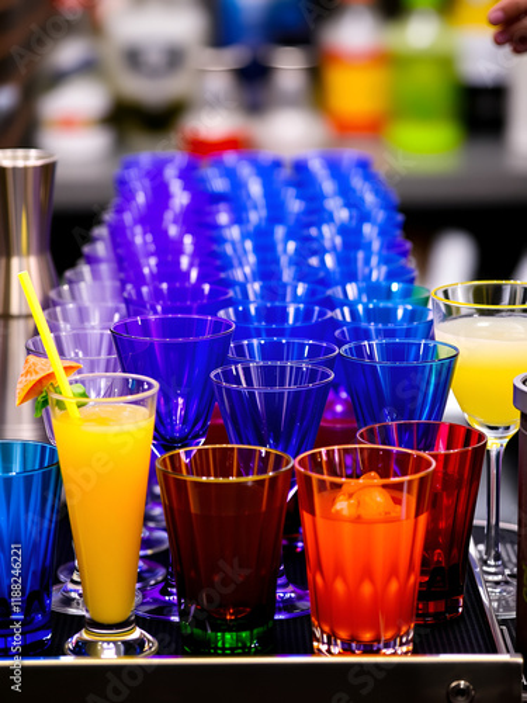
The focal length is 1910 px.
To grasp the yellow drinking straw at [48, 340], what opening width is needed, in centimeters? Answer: 0.6
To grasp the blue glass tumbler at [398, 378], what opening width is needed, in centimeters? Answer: 6.2
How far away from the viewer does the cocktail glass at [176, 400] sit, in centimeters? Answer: 111.0
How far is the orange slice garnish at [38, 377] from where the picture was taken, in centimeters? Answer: 104.9
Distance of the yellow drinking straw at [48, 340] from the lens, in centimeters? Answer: 103.8
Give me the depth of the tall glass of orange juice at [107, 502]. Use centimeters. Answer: 101.7
